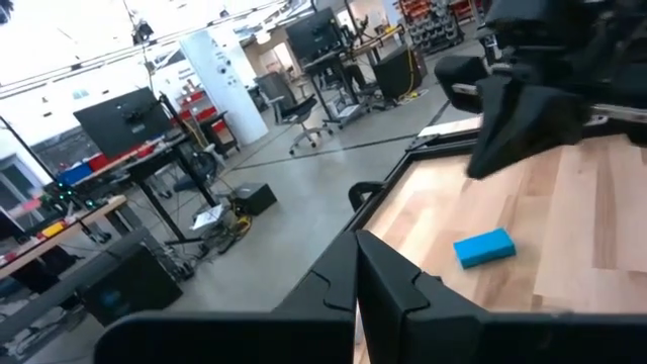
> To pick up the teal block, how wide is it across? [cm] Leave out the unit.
3.4
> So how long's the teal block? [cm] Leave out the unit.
6.4
